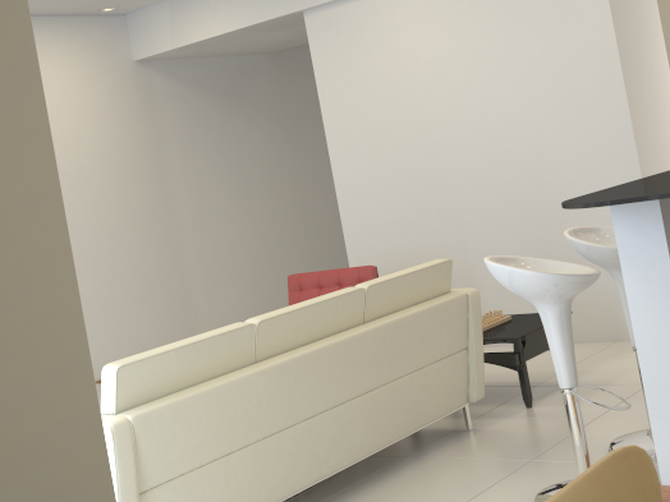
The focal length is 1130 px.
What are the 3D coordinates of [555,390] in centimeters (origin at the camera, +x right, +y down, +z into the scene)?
(126, 79, 670)

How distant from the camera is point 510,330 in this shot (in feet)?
21.2

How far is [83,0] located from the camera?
29.5ft

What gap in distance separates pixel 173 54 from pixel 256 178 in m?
1.68

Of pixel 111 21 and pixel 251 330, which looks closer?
pixel 251 330

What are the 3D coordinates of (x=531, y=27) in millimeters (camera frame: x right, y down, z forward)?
(1345, -1538, 7775)

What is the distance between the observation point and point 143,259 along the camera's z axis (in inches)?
391

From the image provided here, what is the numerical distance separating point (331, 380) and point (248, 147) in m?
6.37

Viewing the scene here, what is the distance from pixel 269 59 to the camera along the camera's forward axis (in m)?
11.5

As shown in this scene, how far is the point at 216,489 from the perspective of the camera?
449 cm

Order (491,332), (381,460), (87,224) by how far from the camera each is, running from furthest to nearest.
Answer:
(87,224) > (491,332) > (381,460)

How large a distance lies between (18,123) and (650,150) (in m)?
6.32

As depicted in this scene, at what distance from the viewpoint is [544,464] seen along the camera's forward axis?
5.27m

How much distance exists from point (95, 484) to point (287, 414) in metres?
2.81

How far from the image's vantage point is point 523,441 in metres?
5.72

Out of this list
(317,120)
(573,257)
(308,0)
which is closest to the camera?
(573,257)

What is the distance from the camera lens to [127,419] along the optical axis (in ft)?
13.3

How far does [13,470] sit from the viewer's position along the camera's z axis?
73.8 inches

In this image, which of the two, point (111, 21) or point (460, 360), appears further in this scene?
point (111, 21)

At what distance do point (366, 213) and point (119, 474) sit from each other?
5.07m

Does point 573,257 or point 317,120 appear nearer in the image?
point 573,257

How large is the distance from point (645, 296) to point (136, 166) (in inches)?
252

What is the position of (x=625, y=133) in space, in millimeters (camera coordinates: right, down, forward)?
(1899, -776, 7514)
